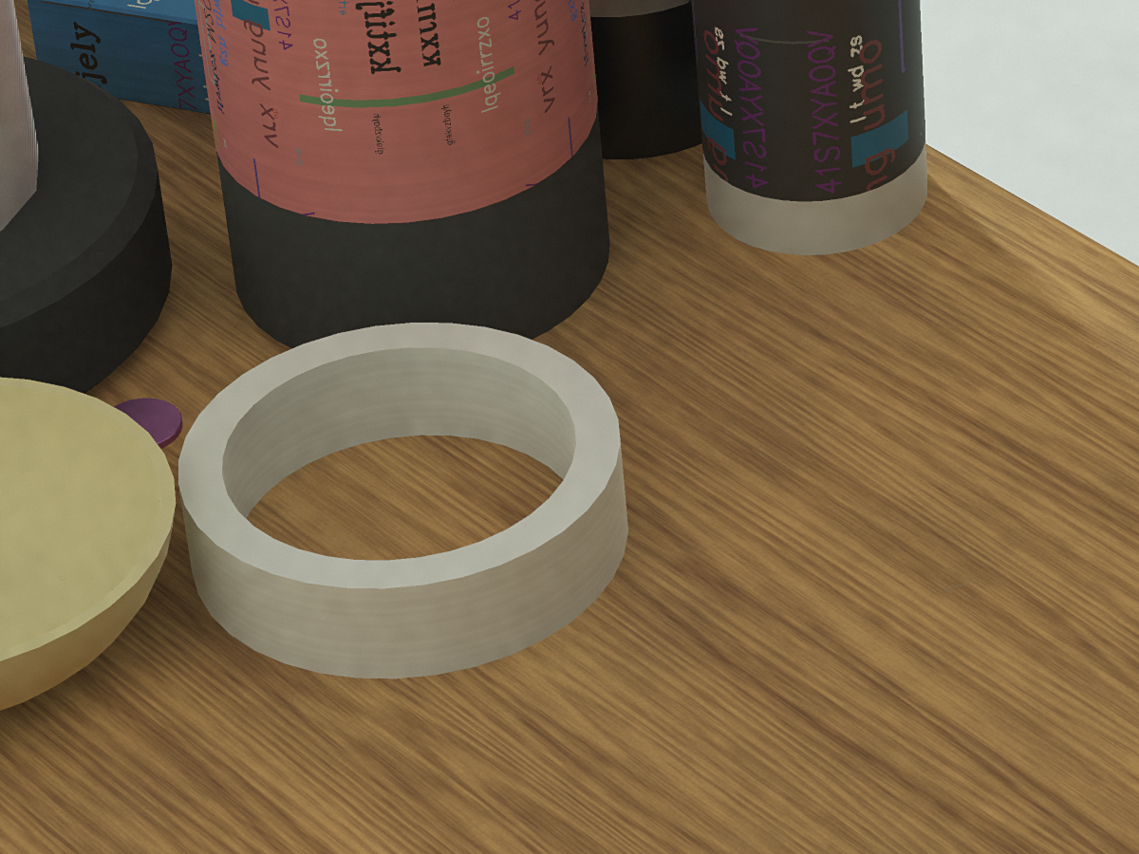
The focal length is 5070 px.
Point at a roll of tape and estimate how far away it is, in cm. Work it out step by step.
Location: (409, 595)
Endpoints: (184, 521), (623, 480)
Size in the image = sqrt((623 - 184)^2 + (521 - 480)^2) = 441 px
Real size ≈ 9.3 cm
Distance from the camera = focal length * real size / size in the image = 5070 * 9.3 / 441 = 106.9 cm
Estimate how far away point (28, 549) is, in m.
1.096
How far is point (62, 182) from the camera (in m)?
1.157
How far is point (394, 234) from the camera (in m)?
1.126
